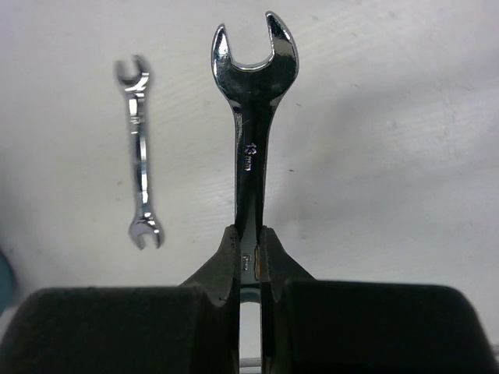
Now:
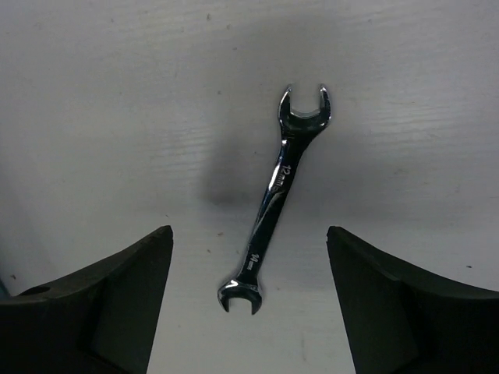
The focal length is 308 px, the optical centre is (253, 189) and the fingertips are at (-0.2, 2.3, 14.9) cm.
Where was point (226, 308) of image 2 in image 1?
[139, 246]
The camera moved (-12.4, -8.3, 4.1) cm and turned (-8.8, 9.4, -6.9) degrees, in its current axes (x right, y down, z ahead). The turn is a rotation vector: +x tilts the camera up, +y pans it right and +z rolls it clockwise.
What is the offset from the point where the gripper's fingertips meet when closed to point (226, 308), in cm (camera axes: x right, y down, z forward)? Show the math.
Same point in image 1: (139, 246)
Lens distortion: small
With the camera's turn undone = (139, 246) rotated by (8.8, -9.4, 6.9) degrees = (76, 183)
Disparity in x = 76 - 226 = -150 px
Pixels from centre = 76 - 253 = -177 px
Depth = (focal length · move right - pixels from centre · move ahead) / disparity = (308 · (-12.4) - (-177) · 4.1) / (-150) = (-3819.2 - (-725.7)) / (-150) = -3093.5 / (-150) = 20.6 cm
Right of the camera = (x - centre x) · depth / focal length = (226 - 253) · 20.6 / 308 = -1.8 cm
Down from the camera = (y - centre y) · depth / focal length = (308 - 189) · 20.6 / 308 = 8.0 cm
Offset = (right, down, depth) - fingertips = (-1.8, 8.0, 20.6) - (-0.2, 2.3, 14.9) = (-1.6, 5.7, 5.7) cm
Between the fingers? no
